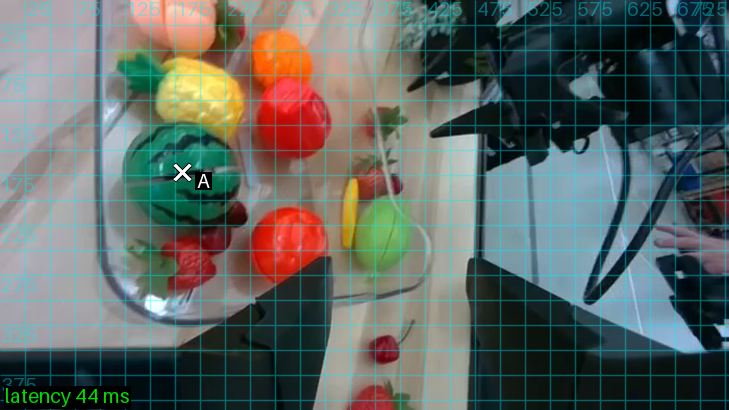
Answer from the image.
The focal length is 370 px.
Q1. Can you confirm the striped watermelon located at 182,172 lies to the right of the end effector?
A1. no

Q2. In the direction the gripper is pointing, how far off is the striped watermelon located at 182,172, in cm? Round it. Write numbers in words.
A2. nine centimetres

